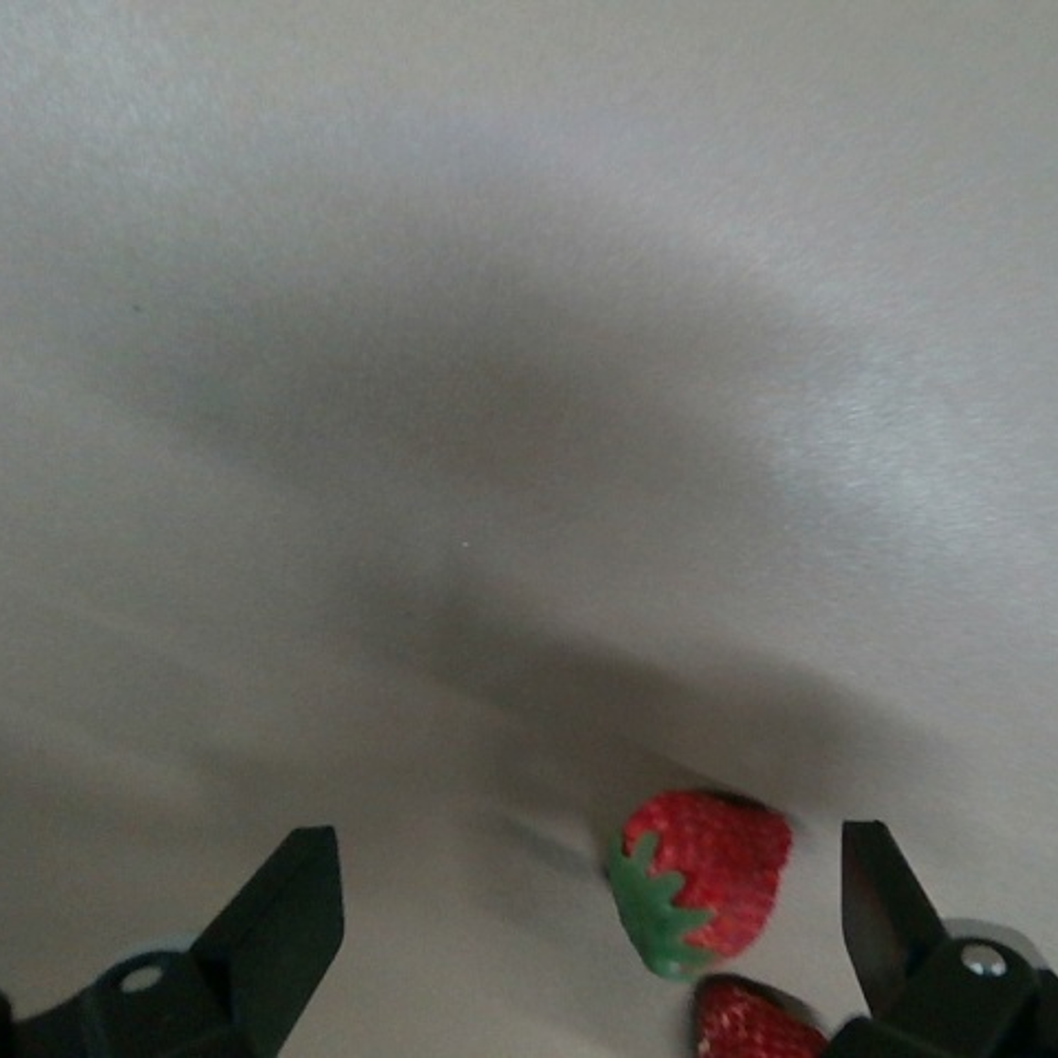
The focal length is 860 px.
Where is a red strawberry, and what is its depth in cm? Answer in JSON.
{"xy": [743, 1019], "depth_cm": 16.9}
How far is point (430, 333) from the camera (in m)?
0.158
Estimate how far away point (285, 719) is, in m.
0.170
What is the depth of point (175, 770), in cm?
17.1
